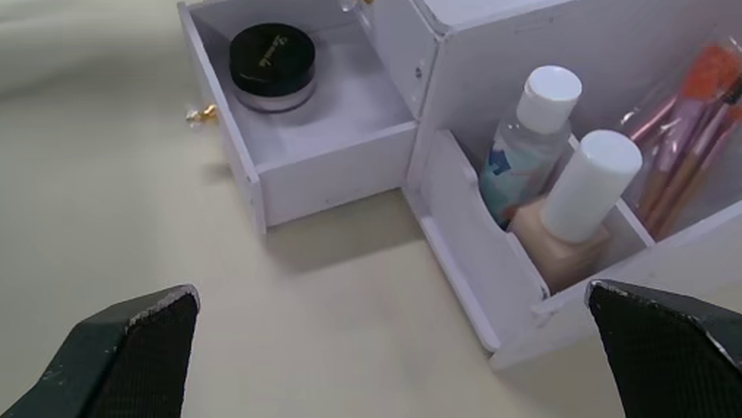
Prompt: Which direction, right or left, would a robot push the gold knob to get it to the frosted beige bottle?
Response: Right

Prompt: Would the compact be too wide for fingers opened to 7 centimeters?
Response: No

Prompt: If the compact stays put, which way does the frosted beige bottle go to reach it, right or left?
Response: Left

